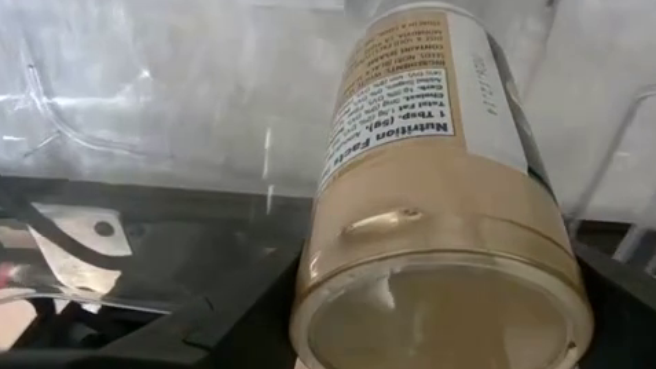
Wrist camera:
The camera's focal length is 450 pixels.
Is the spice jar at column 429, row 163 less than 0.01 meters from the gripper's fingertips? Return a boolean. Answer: False
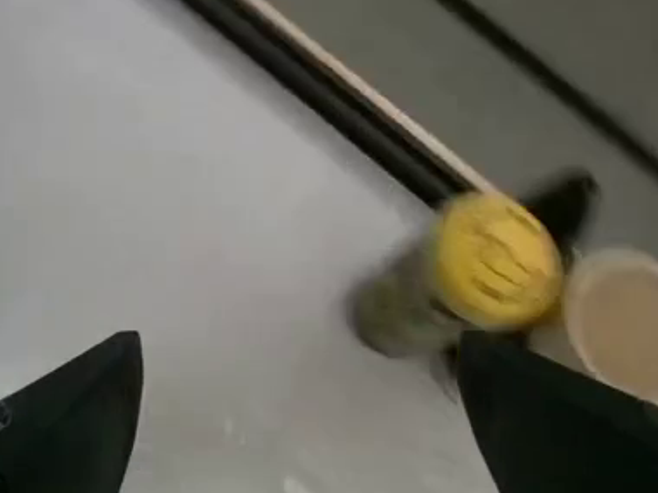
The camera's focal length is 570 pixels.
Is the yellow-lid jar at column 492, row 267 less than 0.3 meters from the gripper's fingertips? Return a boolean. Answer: True
